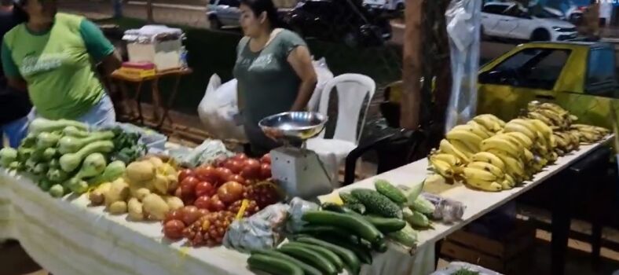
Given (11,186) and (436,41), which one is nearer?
(11,186)

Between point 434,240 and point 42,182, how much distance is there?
1735 mm

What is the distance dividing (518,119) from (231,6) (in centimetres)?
697

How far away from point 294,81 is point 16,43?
1575 millimetres

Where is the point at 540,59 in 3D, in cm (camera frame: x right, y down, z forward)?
(157, -53, 452)

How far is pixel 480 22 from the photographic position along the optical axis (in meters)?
3.92

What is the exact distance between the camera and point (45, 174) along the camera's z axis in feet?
9.75

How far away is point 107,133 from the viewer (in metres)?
3.07

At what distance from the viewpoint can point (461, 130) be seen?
3352 millimetres

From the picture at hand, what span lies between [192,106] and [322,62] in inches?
141

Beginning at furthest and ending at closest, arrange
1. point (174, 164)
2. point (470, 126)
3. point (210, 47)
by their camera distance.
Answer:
point (210, 47)
point (470, 126)
point (174, 164)

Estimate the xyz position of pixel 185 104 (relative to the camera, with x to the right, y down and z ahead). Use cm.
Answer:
(-159, -42, 856)

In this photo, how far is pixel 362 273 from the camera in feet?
7.12

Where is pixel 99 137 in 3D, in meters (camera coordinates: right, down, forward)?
(-0.95, 0.00, 3.00)

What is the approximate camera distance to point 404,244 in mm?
2316

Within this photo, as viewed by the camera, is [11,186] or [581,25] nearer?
[11,186]

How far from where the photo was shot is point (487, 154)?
3146 millimetres

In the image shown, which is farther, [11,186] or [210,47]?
[210,47]

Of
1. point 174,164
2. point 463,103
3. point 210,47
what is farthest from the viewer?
point 210,47

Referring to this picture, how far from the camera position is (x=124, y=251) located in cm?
255

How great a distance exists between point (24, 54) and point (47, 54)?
0.17m

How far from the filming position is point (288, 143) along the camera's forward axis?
8.45 feet

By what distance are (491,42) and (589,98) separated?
46.3 inches
